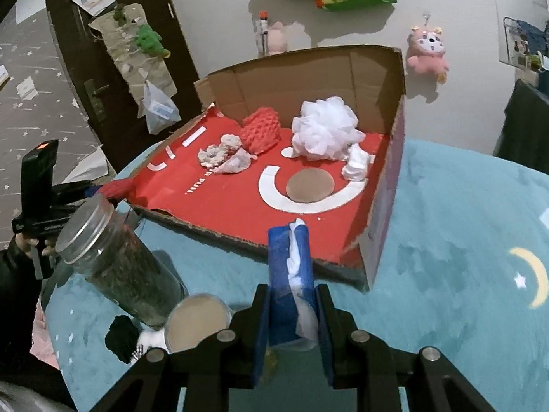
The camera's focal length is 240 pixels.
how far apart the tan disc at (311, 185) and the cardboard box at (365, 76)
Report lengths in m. 0.179 m.
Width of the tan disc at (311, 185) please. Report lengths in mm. 55 mm.
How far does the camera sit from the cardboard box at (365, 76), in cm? 26.6 cm.
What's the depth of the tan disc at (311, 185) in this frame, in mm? 262 mm.
